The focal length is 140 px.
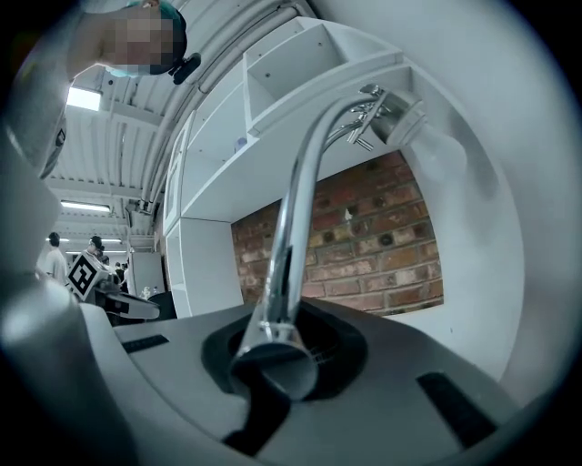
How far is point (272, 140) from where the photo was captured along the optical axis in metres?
0.224

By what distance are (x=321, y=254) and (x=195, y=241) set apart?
0.458m

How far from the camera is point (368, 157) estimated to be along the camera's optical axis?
1.064 feet

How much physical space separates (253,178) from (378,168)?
1.236 ft

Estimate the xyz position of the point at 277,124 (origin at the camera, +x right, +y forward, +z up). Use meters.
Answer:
(-0.024, 0.195, 0.176)

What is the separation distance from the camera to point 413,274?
308 mm

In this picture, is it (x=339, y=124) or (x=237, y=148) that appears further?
(x=237, y=148)

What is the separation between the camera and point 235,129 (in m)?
0.463

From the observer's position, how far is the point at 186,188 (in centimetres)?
45.6

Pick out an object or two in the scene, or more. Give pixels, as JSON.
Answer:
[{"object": "lamp", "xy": [289, 238]}]

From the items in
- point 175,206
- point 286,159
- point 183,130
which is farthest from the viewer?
point 183,130

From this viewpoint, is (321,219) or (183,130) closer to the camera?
(321,219)

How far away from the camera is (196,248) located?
44.4 cm

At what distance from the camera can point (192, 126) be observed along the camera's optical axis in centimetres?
50.9

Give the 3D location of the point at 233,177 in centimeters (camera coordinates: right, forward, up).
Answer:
(-14.0, 30.1, 12.7)

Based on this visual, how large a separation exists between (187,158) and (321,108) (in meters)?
0.596

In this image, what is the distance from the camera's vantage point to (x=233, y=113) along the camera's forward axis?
0.388 metres

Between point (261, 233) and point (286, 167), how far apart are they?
0.359m
